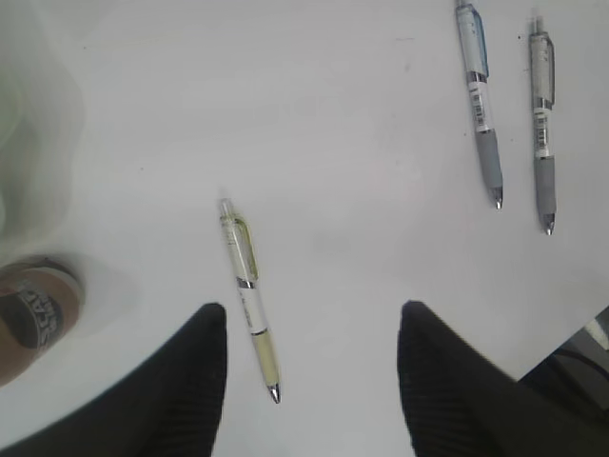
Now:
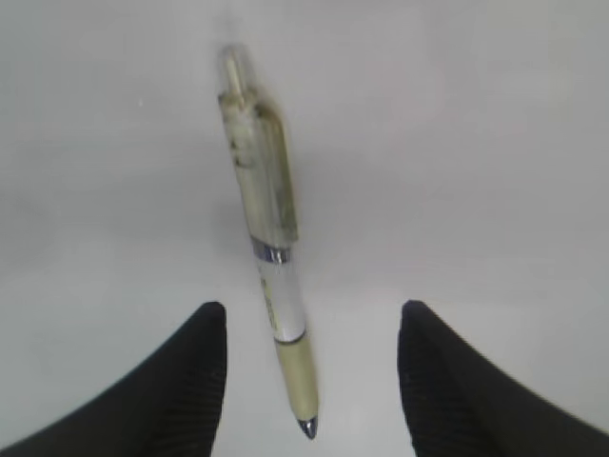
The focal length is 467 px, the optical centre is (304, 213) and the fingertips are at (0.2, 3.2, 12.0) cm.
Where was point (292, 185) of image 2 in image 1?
[253, 253]
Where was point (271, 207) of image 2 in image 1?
[245, 262]
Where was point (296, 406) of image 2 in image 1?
[266, 376]
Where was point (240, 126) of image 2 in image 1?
[229, 227]
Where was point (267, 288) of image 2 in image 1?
[245, 302]
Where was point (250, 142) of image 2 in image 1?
[233, 233]
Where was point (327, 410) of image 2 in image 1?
[286, 381]
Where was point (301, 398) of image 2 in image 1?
[268, 371]
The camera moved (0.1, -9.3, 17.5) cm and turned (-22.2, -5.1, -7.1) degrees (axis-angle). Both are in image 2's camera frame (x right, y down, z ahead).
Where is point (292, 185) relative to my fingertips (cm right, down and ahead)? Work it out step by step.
Same point in image 1: (253, 253)
Lens distortion: small
Corrected for the turn = (253, 253) rotated by (22.2, 5.1, 7.1) degrees = (301, 64)
Parallax in y = 64 − 185 = -121 px
Pixels from centre = 64 − 213 = -149 px
Depth = (focal length × move down − pixels from centre × move ahead) ÷ parallax = (467 × (-9.3) − (-149) × 17.5) ÷ (-121) = (-4343.1 − (-2607.5)) ÷ (-121) = -1735.6 ÷ (-121) = 14.3 cm
Right of the camera = (x − centre x) × depth ÷ focal length = (292 − 304) × 14.3 ÷ 467 = -0.4 cm
Down from the camera = (y − centre y) × depth ÷ focal length = (185 − 213) × 14.3 ÷ 467 = -0.9 cm
From the fingertips = (right, down, depth) − fingertips = (-0.4, -0.9, 14.3) − (0.2, 3.2, 12.0) = (-0.6, -4.1, 2.3) cm
Between the fingers? no
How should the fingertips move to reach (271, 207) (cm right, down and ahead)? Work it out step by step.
Same point in image 1: (245, 262)
Lens distortion: small
Corrected for the turn = (245, 262) rotated by (22.2, 5.1, 7.1) degrees = (292, 72)
Parallax in y = 72 − 207 = -135 px
Pixels from centre = 72 − 213 = -141 px
Depth = (focal length × move down − pixels from centre × move ahead) ÷ parallax = (467 × (-9.3) − (-141) × 17.5) ÷ (-135) = (-4343.1 − (-2467.5)) ÷ (-135) = -1875.6 ÷ (-135) = 13.9 cm
Right of the camera = (x − centre x) × depth ÷ focal length = (271 − 304) × 13.9 ÷ 467 = -1.0 cm
Down from the camera = (y − centre y) × depth ÷ focal length = (207 − 213) × 13.9 ÷ 467 = -0.2 cm
From the fingertips = (right, down, depth) − fingertips = (-1.0, -0.2, 13.9) − (0.2, 3.2, 12.0) = (-1.2, -3.4, 1.9) cm
Between the fingers? no
